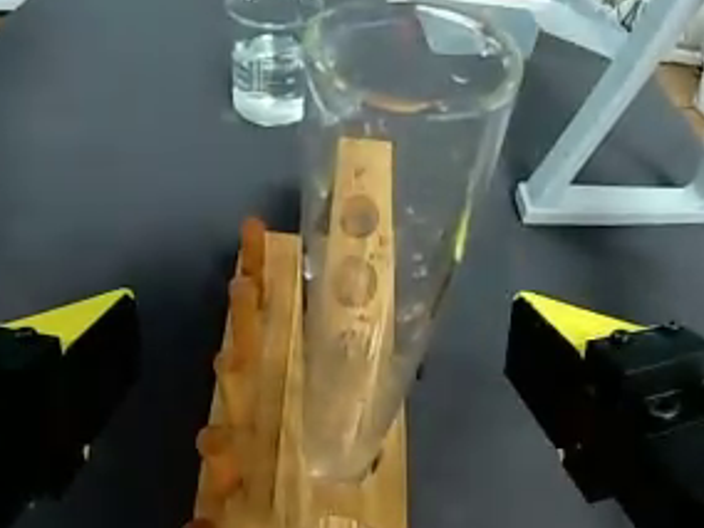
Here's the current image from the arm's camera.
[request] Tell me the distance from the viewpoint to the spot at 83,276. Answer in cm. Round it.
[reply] Roughly 26 cm from the viewpoint.
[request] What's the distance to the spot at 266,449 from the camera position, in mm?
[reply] About 203 mm.
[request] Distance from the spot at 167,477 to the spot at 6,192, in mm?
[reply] Just about 211 mm.
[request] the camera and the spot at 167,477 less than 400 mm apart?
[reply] Yes.
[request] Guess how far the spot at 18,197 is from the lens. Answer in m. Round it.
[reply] I'd say 0.28 m.
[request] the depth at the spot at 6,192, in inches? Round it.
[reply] Roughly 11 in from the viewpoint.
